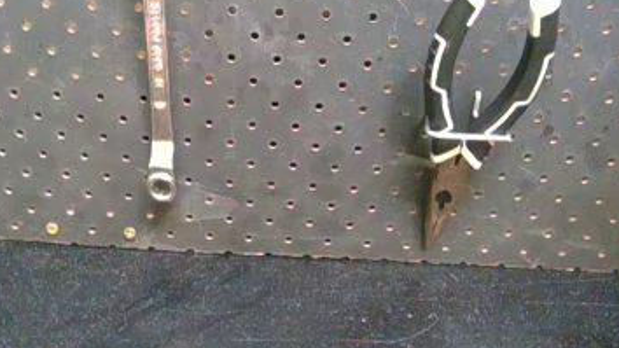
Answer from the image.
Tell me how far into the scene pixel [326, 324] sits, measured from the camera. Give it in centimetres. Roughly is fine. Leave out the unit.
32

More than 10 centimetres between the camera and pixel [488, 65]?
yes

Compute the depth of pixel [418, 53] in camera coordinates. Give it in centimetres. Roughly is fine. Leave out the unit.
33

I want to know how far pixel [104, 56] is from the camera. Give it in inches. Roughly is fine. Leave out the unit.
13

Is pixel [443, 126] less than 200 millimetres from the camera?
no

